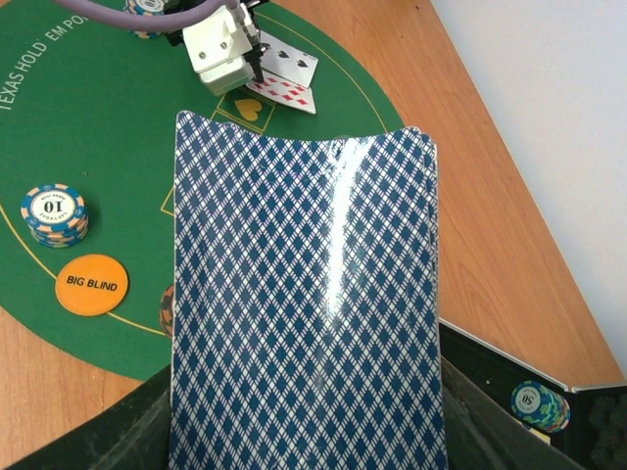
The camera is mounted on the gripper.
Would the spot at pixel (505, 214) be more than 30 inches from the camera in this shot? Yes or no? No
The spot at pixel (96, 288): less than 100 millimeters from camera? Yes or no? No
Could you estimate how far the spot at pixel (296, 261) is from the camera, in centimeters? About 7.9 centimeters
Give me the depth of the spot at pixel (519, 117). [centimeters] About 59.3 centimeters
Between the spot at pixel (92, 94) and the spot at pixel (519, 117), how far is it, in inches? About 22.9 inches
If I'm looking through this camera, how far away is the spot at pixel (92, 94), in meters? About 0.359 meters
